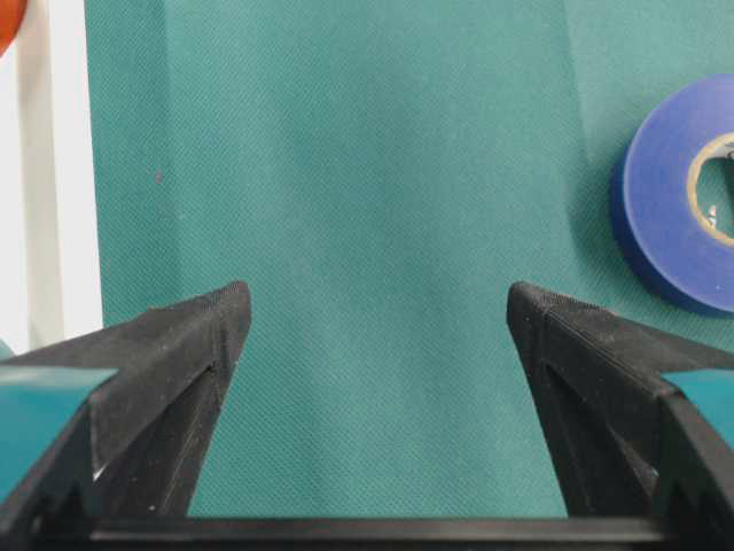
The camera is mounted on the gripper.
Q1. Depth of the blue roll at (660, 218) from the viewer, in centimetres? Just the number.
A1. 21.9

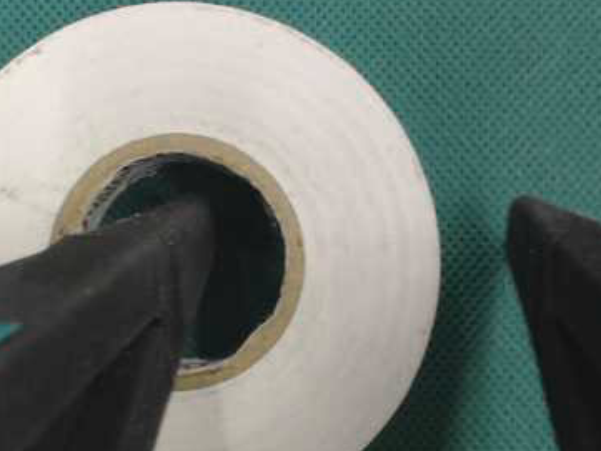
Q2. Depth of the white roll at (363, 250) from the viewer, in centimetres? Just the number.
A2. 15.1

